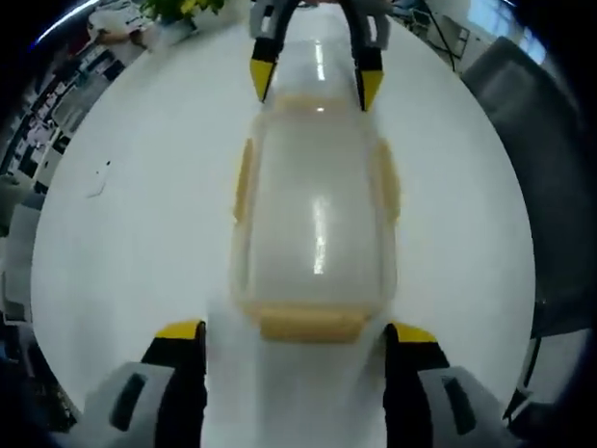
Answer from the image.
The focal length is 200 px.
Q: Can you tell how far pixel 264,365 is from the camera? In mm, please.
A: 114 mm
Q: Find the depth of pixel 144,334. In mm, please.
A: 123 mm
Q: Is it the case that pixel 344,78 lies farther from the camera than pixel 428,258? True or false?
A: True
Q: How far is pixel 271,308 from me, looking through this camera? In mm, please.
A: 126 mm
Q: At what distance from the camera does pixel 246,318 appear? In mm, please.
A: 125 mm
